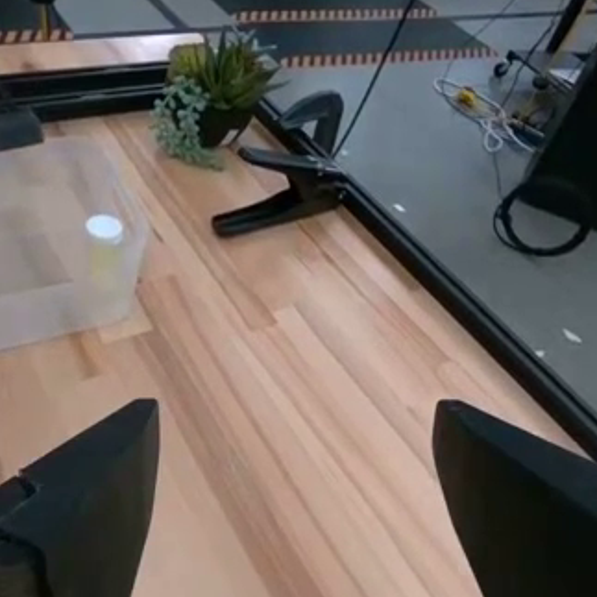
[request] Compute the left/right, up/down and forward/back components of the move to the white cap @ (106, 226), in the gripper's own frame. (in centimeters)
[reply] left by 11.5cm, then down by 3.4cm, then forward by 34.0cm
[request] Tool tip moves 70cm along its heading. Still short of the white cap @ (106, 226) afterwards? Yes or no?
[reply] no
